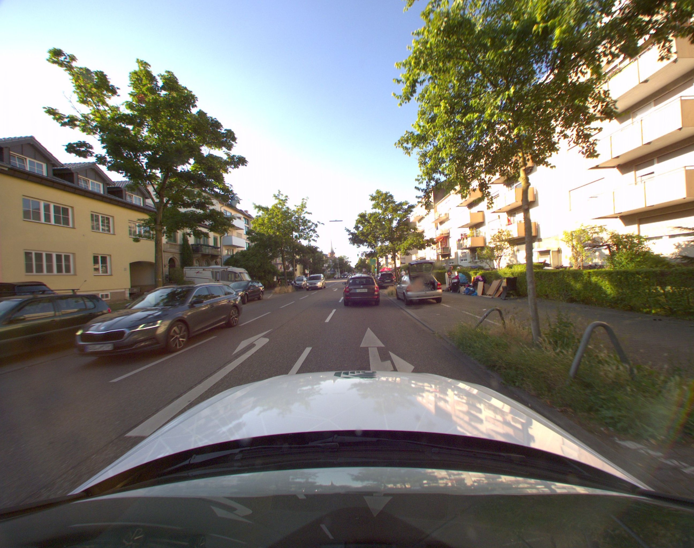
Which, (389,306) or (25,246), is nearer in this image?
(389,306)

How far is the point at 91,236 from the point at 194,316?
18801 mm

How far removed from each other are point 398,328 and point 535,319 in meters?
3.39

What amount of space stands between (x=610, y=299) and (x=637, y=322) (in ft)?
4.73

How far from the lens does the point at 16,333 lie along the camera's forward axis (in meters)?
5.45

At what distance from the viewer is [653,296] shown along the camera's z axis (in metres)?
6.22

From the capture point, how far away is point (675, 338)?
463cm

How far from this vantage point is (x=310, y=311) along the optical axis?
10820 mm

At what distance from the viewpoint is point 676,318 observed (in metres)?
5.78

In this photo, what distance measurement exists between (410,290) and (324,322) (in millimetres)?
4963

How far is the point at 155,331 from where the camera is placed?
551cm

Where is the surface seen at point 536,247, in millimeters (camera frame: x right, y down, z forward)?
(14676, -1990, 20624)

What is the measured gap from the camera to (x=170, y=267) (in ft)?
86.8

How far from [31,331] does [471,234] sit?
1228 inches

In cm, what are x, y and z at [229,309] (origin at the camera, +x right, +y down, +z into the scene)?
(-382, 116, 808)

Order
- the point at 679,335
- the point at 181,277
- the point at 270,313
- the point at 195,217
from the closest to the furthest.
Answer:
the point at 679,335, the point at 270,313, the point at 195,217, the point at 181,277

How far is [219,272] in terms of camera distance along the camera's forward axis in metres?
26.1

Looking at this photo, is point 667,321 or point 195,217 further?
point 195,217

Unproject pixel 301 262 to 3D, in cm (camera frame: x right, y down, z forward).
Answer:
(-995, -201, 5139)

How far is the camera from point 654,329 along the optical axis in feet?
17.3

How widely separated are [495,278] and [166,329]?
1363 cm

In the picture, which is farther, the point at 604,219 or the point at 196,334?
the point at 604,219

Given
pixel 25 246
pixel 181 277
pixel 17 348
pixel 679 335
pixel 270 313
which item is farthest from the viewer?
pixel 181 277
